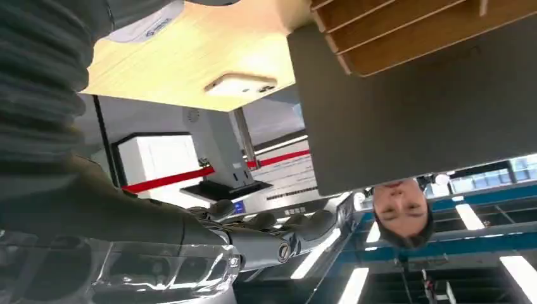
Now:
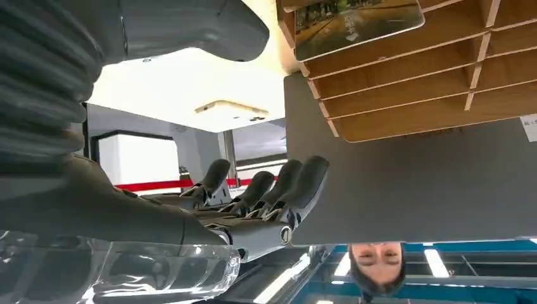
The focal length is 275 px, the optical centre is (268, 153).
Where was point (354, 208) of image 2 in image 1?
[378, 151]
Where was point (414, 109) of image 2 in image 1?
[427, 26]
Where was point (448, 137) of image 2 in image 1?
[467, 60]
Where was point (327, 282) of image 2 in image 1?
[360, 250]
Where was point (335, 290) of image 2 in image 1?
[370, 256]
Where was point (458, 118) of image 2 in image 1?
[476, 25]
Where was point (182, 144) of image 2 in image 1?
[197, 135]
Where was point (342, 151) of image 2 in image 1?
[357, 97]
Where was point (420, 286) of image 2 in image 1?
[455, 241]
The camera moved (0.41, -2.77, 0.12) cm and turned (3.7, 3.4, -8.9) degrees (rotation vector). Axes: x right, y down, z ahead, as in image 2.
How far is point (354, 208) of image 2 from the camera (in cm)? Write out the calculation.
Same point in image 1: (378, 151)
Lens distortion: small
With the camera's turn undone = (378, 151) rotated by (-3.7, -3.4, 8.9) degrees = (358, 184)
Disparity in y = 184 - 208 = -24 px
Pixels from centre = 184 - 153 = 31 px
Depth = (focal length × move down - pixels from centre × move ahead) / disparity = (275 × (-2.77) - 31 × 0.12) / (-24) = (-761.75 - 3.72) / (-24) = -765.47 / (-24) = 31.9 cm
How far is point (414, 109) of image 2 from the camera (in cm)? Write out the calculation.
Same point in image 1: (427, 26)
Lens distortion: small
With the camera's turn undone = (427, 26) rotated by (-3.7, -3.4, 8.9) degrees = (418, 74)
Disparity in y = 74 - 109 = -35 px
Pixels from centre = 74 - 153 = -79 px
Depth = (focal length × move down - pixels from centre × move ahead) / disparity = (275 × (-2.77) - (-79) × 0.12) / (-35) = (-761.75 - (-9.48)) / (-35) = -752.27 / (-35) = 21.5 cm
